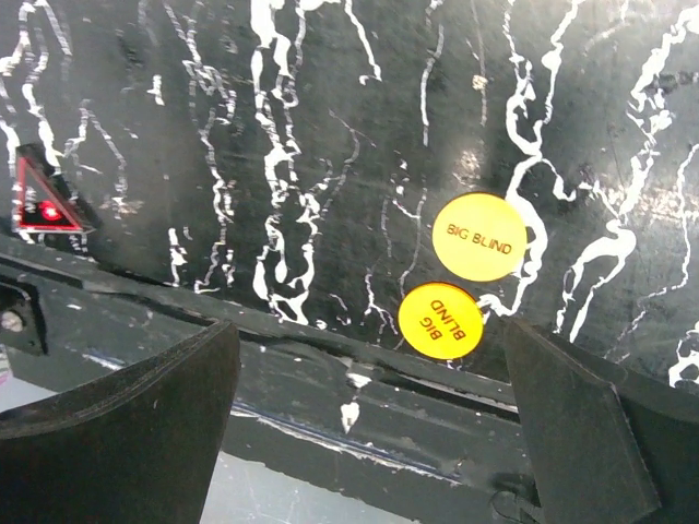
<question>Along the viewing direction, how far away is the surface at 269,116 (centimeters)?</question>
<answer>26.2 centimeters</answer>
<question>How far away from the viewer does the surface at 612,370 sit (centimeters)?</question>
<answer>9.4 centimeters</answer>
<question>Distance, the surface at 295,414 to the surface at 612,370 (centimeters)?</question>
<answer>29.2 centimeters</answer>
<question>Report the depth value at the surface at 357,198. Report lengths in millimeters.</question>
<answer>262 millimeters</answer>
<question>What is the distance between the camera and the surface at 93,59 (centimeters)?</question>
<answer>28.8 centimeters</answer>
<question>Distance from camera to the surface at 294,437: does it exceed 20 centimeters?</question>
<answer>Yep</answer>
